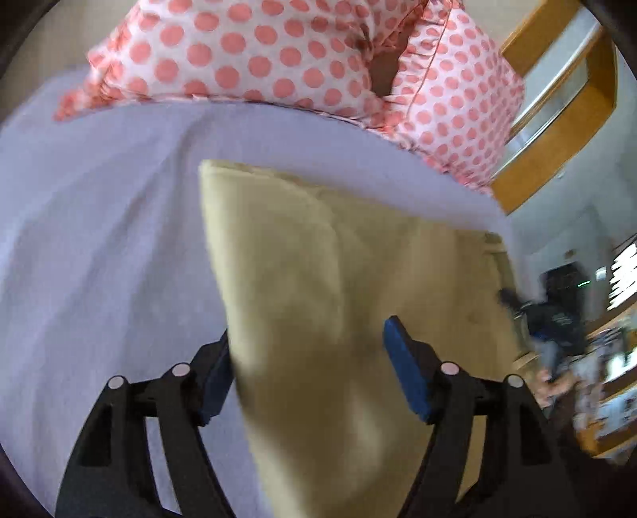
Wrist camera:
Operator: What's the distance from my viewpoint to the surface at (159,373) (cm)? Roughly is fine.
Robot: Roughly 9 cm
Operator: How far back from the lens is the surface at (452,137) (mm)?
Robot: Roughly 394 mm
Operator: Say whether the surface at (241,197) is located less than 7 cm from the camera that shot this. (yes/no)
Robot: No
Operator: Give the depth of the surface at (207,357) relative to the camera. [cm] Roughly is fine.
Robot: Roughly 8 cm
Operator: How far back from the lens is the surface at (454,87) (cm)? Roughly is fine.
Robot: Roughly 33 cm
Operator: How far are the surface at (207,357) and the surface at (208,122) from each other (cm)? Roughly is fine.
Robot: Roughly 22 cm
